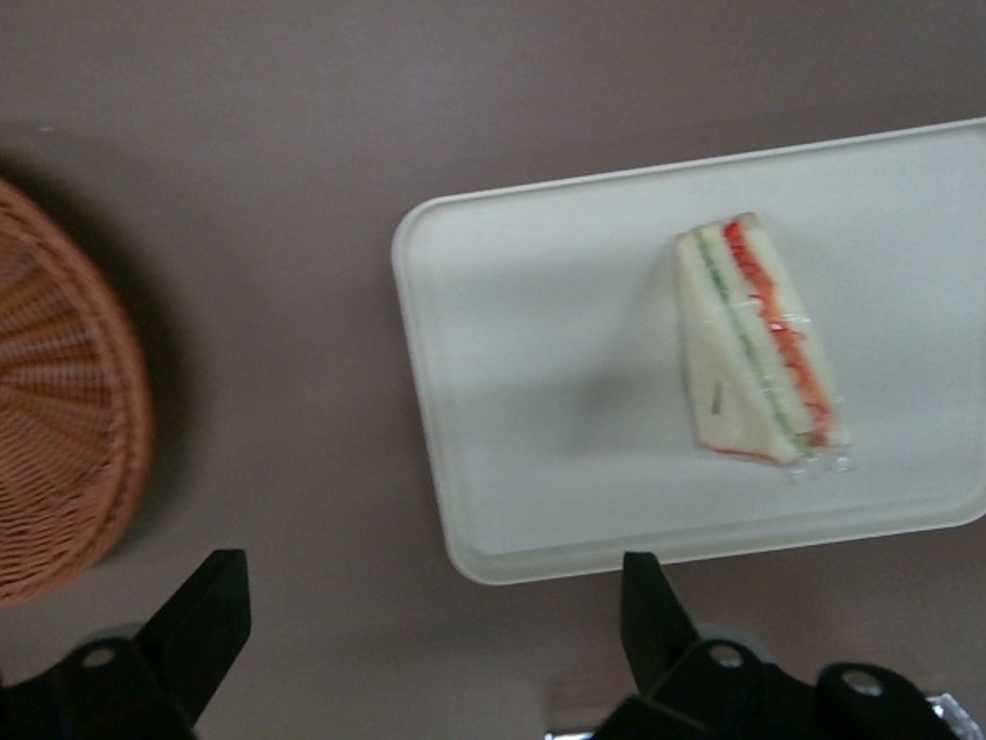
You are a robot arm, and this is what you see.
In the camera picture, the vertical way to aim at the sandwich is up.
The camera is separated from the cream tray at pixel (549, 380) by 408 mm.
Along where the gripper points, the separation between its tips and the sandwich is 164 mm.
From the end effector fingertips to the reddish-brown wicker basket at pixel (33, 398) it is 361 mm.
